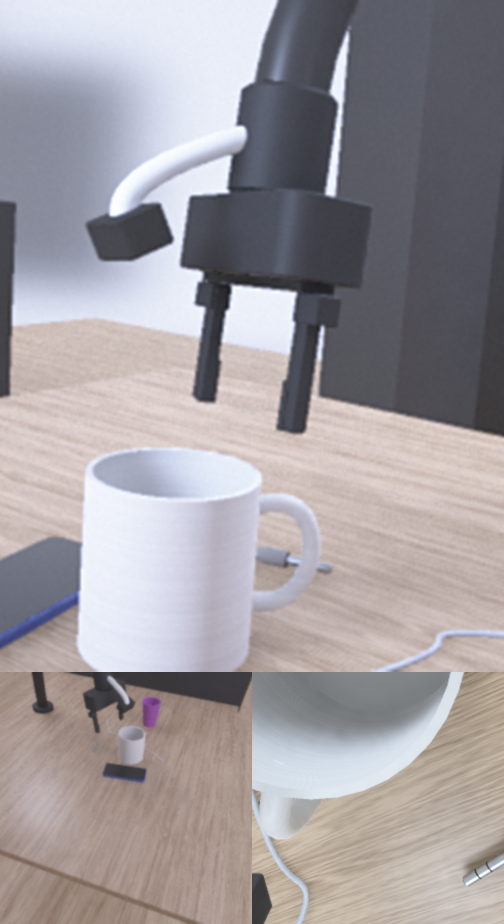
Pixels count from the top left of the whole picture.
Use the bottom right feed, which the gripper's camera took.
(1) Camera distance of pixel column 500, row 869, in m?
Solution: Maybe 0.231m.
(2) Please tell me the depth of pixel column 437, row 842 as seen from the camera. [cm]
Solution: It's roughly 23.3cm from the lens.
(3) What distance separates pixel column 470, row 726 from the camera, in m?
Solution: Roughly 0.202m.
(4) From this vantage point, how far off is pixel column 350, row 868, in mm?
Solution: Depth: 252mm.
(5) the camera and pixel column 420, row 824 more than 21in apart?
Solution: No
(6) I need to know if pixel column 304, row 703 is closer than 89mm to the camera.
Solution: No
